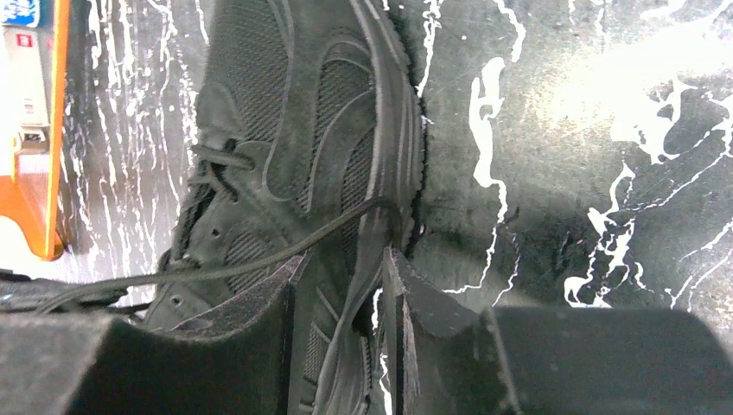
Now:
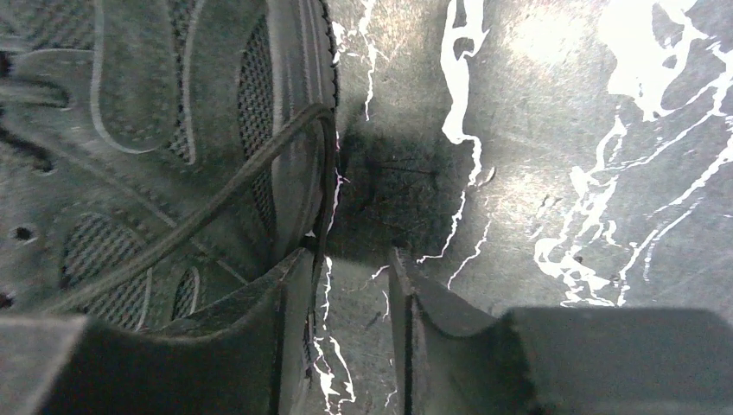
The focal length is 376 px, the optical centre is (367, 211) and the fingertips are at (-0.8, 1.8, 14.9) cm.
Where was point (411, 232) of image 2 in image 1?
[454, 262]
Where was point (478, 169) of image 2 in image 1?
[505, 209]
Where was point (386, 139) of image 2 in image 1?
[433, 183]
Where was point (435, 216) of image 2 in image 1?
[472, 249]
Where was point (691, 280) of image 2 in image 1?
out of view
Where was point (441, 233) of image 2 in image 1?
[478, 264]
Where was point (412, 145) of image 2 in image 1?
[452, 188]
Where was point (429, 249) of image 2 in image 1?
[469, 279]
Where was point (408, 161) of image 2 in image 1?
[450, 201]
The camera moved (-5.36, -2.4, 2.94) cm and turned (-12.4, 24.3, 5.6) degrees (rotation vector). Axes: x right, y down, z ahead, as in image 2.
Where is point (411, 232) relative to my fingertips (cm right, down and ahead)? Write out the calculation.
Same point in image 1: (454, 262)
Lens distortion: small
With the camera's turn undone = (454, 262) rotated by (12.4, -24.3, -5.6) degrees = (292, 178)
Disparity in x = 292 - 411 = -119 px
Pixels from centre = 292 - 367 = -75 px
Depth = (focal length · move right - pixels from centre · move ahead) / disparity = (376 · (-5.36) - (-75) · 2.94) / (-119) = (-2015.36 - (-220.5)) / (-119) = -1794.86 / (-119) = 15.1 cm
Right of the camera = (x - centre x) · depth / focal length = (411 - 367) · 15.1 / 376 = 1.8 cm
Down from the camera = (y - centre y) · depth / focal length = (232 - 211) · 15.1 / 376 = 0.8 cm
Offset = (right, down, depth) - fingertips = (1.8, 0.8, 15.1) - (-0.8, 1.8, 14.9) = (2.6, -1.0, 0.2) cm
Between the fingers? maybe
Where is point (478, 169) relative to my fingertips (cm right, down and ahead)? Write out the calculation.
Same point in image 1: (505, 209)
Lens distortion: small
With the camera's turn undone = (505, 209) rotated by (12.4, -24.3, -5.6) degrees = (336, 122)
Disparity in x = 336 - 478 = -142 px
Pixels from centre = 336 - 367 = -31 px
Depth = (focal length · move right - pixels from centre · move ahead) / disparity = (376 · (-5.36) - (-31) · 2.94) / (-142) = (-2015.36 - (-91.14)) / (-142) = -1924.22 / (-142) = 13.6 cm
Right of the camera = (x - centre x) · depth / focal length = (478 - 367) · 13.6 / 376 = 4.0 cm
Down from the camera = (y - centre y) · depth / focal length = (169 - 211) · 13.6 / 376 = -1.5 cm
Offset = (right, down, depth) - fingertips = (4.0, -1.5, 13.6) - (-0.8, 1.8, 14.9) = (4.8, -3.3, -1.3) cm
Between the fingers? no
